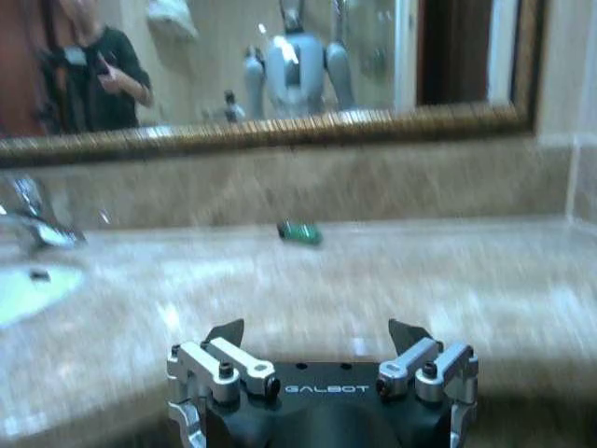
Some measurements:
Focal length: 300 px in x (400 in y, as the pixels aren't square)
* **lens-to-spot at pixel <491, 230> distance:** 59.1 cm
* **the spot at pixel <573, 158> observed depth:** 60.0 cm
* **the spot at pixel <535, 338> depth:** 29.7 cm
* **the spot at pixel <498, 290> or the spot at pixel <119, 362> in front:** the spot at pixel <119, 362>
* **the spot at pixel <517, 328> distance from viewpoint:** 31.2 cm
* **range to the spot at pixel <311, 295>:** 40.3 cm
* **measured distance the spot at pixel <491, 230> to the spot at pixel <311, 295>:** 41.0 cm
